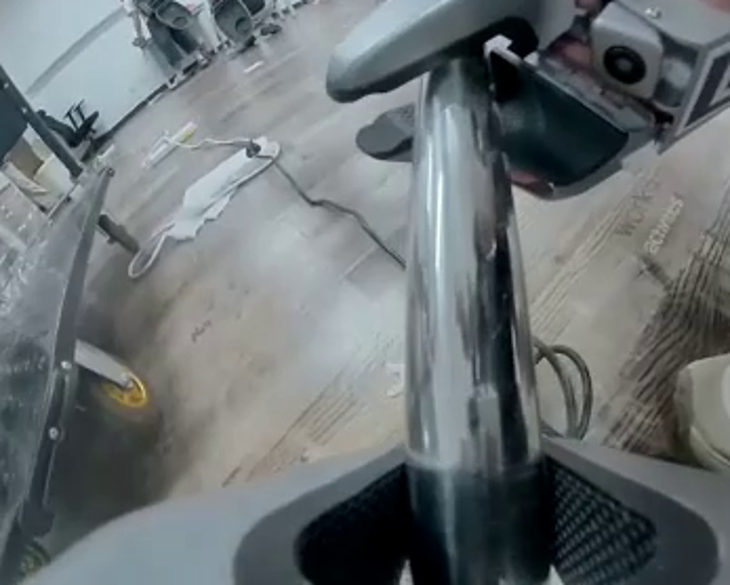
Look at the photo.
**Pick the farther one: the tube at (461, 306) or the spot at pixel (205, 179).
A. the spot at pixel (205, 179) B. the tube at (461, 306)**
A

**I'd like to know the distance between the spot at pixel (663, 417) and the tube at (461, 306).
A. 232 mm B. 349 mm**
A

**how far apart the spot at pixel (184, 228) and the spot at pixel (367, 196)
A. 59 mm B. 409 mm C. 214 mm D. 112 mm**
B

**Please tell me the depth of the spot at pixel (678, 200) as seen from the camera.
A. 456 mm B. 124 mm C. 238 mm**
C

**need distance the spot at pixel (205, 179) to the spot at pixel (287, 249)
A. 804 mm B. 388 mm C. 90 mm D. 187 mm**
B

